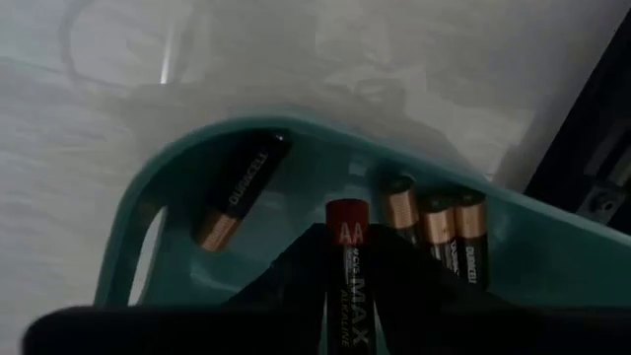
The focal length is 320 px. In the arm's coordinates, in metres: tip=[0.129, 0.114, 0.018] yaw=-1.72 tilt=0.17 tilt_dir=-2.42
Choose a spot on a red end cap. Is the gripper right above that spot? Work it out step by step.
Red end cap: at (347, 211)
Going straight down, the gripper lands at: (348, 233)
Offset right in the image: about -0.002 m
Offset up in the image: about 0.015 m
Image right, in the arm's axes = (cos(yaw), sin(yaw)) = (cos(-1.72), sin(-1.72)) = (-0.149, -0.989)
Image up, in the arm's axes = (-sin(yaw), cos(yaw)) = (0.989, -0.149)
Move = offset right * image right + offset up * image up = -0.002 * (-0.149, -0.989) + 0.015 * (0.989, -0.149) = (0.015, 0.000) m
Target = tip + move = (0.129, 0.114) + (0.015, 0.000) = (0.144, 0.114) m
Distance to move = sqrt(0.015^2 + 0.000^2) = 0.015 m
Lined up (within 0.02 m)? 0.015 < 0.02, so yes
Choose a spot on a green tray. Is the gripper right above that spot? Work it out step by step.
Green tray: at (582, 279)
Going straight down, the gripper lands at: (348, 233)
Offset right in the image: about 0.086 m
Offset up in the image: about -0.018 m
Image right, in the arm's axes = (cos(yaw), sin(yaw)) = (cos(-1.72), sin(-1.72)) = (-0.149, -0.989)
Image up, in the arm's axes = (-sin(yaw), cos(yaw)) = (0.989, -0.149)
Move = offset right * image right + offset up * image up = 0.086 * (-0.149, -0.989) + (-0.018) * (0.989, -0.149) = (-0.031, -0.082) m
Target = tip + move = (0.129, 0.114) + (-0.031, -0.082) = (0.098, 0.032) m
Distance to move = sqrt((-0.031)^2 + (-0.082)^2) = 0.088 m
Lined up (within 0.02 m)? 0.088 >= 0.02, so no
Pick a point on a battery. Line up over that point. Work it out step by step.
Battery: at (471, 205)
Going straight down, the gripper lands at: (348, 233)
Offset right in the image: about 0.053 m
Offset up in the image: about 0.000 m
Image right, in the arm's axes = (cos(yaw), sin(yaw)) = (cos(-1.72), sin(-1.72)) = (-0.149, -0.989)
Image up, in the arm's axes = (-sin(yaw), cos(yaw)) = (0.989, -0.149)
Move = offset right * image right + offset up * image up = 0.053 * (-0.149, -0.989) + 0.000 * (0.989, -0.149) = (-0.008, -0.052) m
Target = tip + move = (0.129, 0.114) + (-0.008, -0.052) = (0.121, 0.062) m
Distance to move = sqrt((-0.008)^2 + (-0.052)^2) = 0.053 m
Lined up before moving (within 0.02 m)? 0.053 >= 0.02, so no
